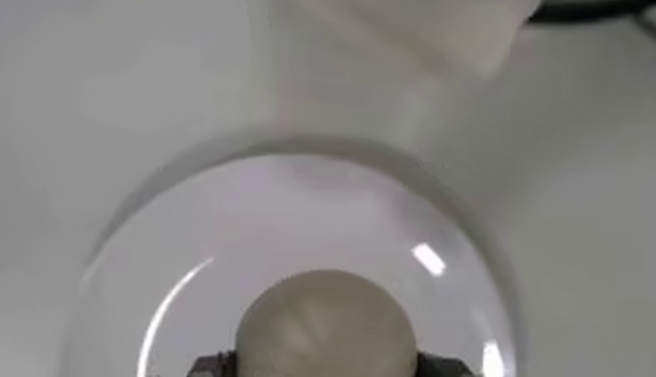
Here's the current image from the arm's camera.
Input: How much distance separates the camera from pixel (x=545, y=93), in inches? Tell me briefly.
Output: Seen from the camera, pixel (x=545, y=93) lies at a depth of 16.7 in.
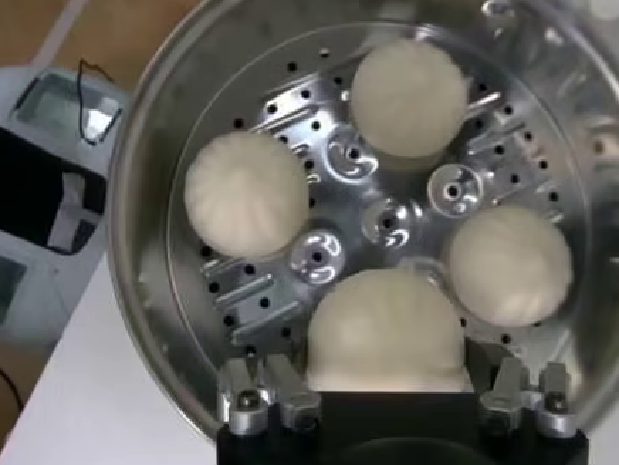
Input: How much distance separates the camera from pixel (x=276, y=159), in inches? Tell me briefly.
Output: Seen from the camera, pixel (x=276, y=159) lies at a depth of 10.6 in.
